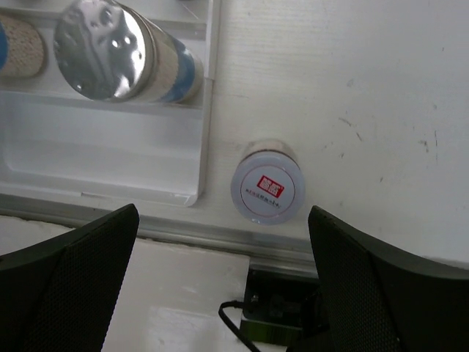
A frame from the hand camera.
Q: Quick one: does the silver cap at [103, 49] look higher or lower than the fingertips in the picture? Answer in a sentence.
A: In the picture, the silver cap at [103, 49] appears higher than the fingertips.
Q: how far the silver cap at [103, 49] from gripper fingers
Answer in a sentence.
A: The gap from the gripper tips to the silver cap at [103, 49] is around 11.4 cm.
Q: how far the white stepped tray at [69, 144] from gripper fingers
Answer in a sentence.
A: The gap from the gripper tips to the white stepped tray at [69, 144] is around 27.9 cm.
